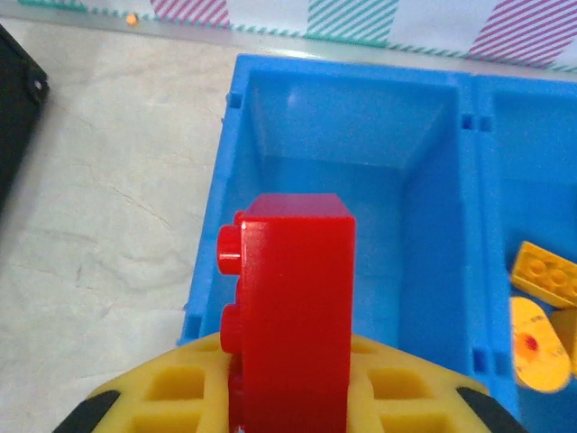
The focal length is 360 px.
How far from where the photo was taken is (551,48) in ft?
1.167

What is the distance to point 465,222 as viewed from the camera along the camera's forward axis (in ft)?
0.631

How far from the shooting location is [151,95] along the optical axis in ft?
1.172

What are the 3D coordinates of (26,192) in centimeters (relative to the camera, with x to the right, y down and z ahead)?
(-23.8, -2.3, 32.5)

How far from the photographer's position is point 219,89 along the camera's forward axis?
358 millimetres

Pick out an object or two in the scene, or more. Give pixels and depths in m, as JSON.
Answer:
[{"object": "red brick", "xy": [293, 307], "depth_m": 0.053}, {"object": "bin", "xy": [202, 271], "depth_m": 0.186}]

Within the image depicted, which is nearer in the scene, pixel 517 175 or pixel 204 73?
pixel 517 175

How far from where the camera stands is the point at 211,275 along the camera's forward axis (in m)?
0.186

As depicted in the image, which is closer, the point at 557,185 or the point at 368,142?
the point at 368,142

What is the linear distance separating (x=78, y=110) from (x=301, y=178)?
23.6 cm

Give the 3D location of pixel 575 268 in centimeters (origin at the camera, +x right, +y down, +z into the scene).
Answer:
(22.3, 3.8, 26.7)

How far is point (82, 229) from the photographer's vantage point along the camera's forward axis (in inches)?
12.31

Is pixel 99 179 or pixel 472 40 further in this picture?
pixel 472 40

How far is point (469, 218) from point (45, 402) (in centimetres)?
32.7

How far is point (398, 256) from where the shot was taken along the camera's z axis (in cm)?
29.4

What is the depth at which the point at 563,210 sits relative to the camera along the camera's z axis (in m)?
0.304

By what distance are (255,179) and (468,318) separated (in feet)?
0.582

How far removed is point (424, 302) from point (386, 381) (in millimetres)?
186
